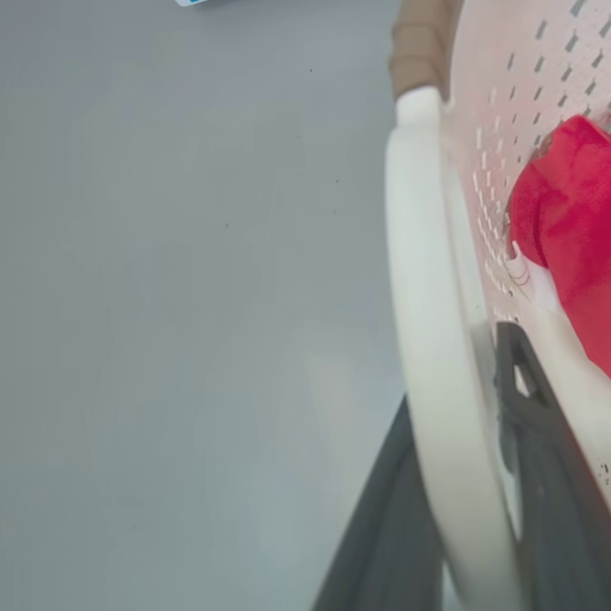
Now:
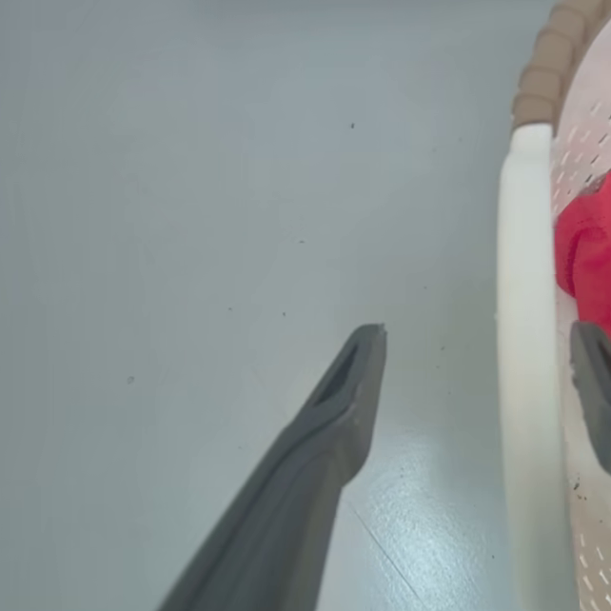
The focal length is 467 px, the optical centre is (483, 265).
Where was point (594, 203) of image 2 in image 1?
[547, 165]
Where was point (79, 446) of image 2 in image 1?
[79, 513]
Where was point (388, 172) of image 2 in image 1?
[331, 175]
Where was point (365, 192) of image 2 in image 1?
[312, 200]
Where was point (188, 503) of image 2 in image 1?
[197, 550]
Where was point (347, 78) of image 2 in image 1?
[270, 85]
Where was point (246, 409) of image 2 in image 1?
[234, 446]
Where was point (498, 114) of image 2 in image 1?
hidden
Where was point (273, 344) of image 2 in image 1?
[249, 375]
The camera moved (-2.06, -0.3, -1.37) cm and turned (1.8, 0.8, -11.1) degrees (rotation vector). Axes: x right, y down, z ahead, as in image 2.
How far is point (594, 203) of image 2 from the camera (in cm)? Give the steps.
In image 1: (547, 165)
Lens distortion: small
Corrected for the turn = (547, 165) rotated by (-1.8, -0.8, 11.1) degrees = (557, 194)
Shift in x = 557 - 594 = -37 px
Pixels from centre = 557 - 483 = 74 px
Depth = (focal length * move right - pixels from centre * move ahead) / shift = (467 * (-2.06) - 74 * (-1.37)) / (-37) = (-962.02 - (-101.38)) / (-37) = -860.64 / (-37) = 23.3 cm
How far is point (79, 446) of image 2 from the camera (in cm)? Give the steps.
In image 1: (79, 513)
Lens distortion: too large to triangulate
Depth ≈ 24.0 cm
